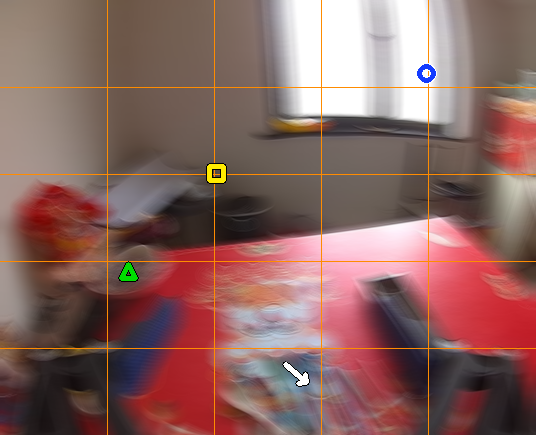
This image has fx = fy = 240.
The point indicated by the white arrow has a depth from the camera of 32.3 cm.
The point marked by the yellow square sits 133.8 cm from the camera.
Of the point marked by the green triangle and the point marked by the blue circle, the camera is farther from the point marked by the blue circle.
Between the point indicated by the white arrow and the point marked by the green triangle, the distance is 47.3 cm.
